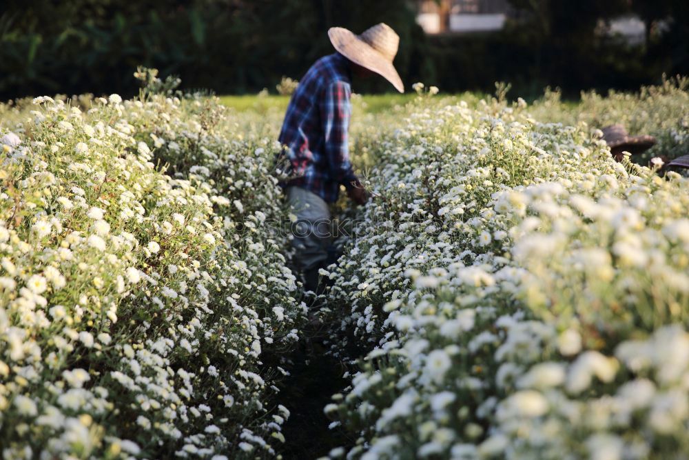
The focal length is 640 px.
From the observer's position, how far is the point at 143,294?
3.66 metres

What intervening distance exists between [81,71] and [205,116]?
10.3 m

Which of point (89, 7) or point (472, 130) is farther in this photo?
point (89, 7)

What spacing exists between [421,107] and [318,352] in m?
3.78

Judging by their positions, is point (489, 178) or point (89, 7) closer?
point (489, 178)

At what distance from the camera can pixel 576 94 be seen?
15.4 metres

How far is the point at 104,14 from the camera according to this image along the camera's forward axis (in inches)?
677

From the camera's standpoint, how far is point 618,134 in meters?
6.07

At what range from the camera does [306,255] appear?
5.57m

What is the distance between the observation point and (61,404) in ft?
8.23

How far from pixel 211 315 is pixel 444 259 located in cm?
153

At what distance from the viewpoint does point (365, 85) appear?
554 inches

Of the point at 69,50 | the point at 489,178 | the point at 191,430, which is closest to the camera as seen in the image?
the point at 191,430

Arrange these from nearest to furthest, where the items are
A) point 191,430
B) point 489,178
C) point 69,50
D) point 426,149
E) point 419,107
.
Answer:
point 191,430 → point 489,178 → point 426,149 → point 419,107 → point 69,50

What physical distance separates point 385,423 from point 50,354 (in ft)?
4.71

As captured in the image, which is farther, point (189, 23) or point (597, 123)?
point (189, 23)

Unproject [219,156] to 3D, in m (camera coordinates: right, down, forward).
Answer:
(-1.08, -0.63, 5.52)

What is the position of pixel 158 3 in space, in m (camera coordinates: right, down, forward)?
(-5.11, -6.21, 17.56)

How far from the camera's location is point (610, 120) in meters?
7.48

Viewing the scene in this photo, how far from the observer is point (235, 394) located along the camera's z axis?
3680 mm

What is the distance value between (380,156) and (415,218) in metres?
2.15

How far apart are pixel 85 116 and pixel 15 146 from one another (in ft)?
2.99

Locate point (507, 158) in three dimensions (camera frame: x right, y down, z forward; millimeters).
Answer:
(1156, -504, 4547)
